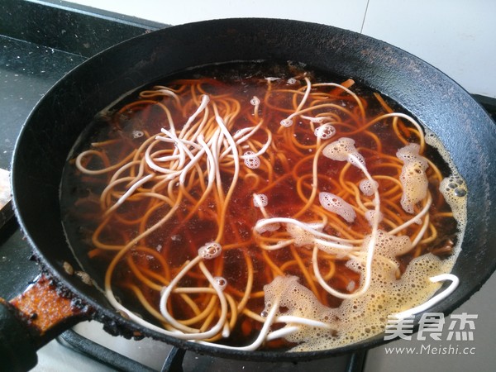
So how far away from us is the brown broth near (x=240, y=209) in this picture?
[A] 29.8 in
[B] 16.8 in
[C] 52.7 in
B
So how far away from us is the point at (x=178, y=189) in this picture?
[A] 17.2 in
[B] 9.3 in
A
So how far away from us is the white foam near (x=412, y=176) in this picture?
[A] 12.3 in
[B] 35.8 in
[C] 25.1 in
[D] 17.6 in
D
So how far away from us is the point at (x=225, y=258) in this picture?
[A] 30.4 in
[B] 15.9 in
B
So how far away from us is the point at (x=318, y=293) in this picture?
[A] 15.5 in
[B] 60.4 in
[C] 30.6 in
A
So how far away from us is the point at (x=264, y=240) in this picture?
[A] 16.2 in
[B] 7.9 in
A
